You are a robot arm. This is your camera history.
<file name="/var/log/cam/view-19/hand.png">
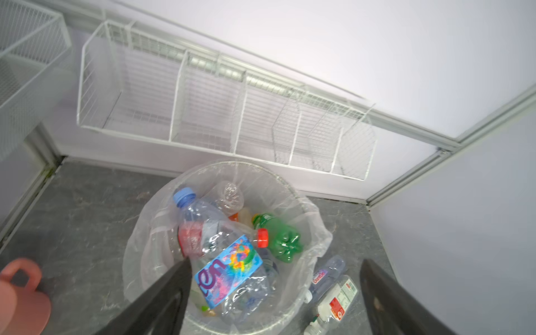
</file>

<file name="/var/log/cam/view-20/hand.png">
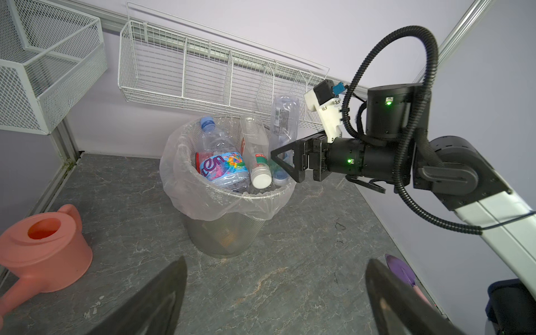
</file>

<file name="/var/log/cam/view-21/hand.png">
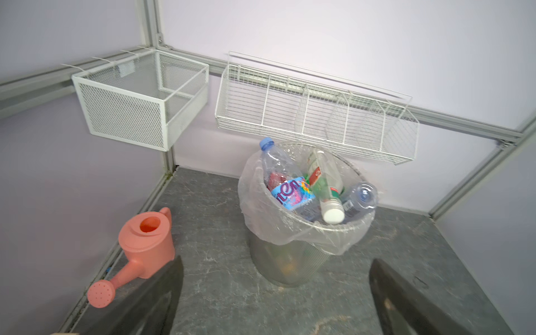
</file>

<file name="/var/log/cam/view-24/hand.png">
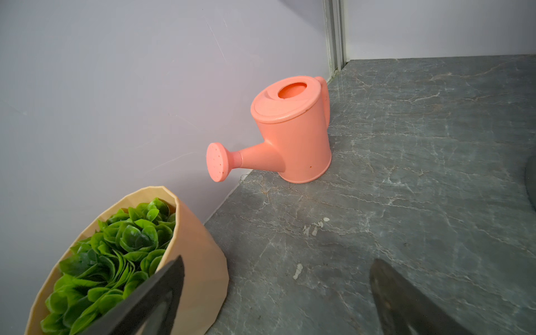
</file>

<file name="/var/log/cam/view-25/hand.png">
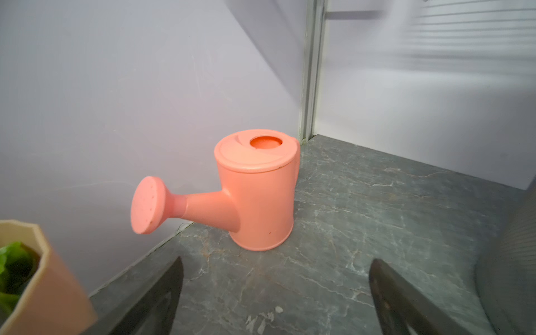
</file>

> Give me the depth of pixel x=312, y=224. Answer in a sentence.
Measured from the camera, pixel x=312, y=224 is 27.6 cm away.
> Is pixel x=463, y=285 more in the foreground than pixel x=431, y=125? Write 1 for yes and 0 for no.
1
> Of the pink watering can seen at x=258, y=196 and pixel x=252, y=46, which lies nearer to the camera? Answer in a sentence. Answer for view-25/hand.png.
Checking the pink watering can seen at x=258, y=196 against pixel x=252, y=46, the one with less depth is the pink watering can seen at x=258, y=196.
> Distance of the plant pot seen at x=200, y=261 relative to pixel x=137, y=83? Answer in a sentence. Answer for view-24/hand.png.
A string stretched from pixel x=137, y=83 to the plant pot seen at x=200, y=261 would measure 21.8 cm.
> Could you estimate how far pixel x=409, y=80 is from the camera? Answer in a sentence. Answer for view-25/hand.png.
The photo places pixel x=409, y=80 at a depth of 39.2 cm.
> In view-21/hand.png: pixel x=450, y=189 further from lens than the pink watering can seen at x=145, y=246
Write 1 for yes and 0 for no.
1
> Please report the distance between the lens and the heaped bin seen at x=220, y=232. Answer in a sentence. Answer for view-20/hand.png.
The distance between the camera and the heaped bin seen at x=220, y=232 comes out to 42.6 cm.
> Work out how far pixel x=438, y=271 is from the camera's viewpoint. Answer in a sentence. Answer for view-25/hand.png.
The distance between the camera and pixel x=438, y=271 comes out to 21.7 cm.
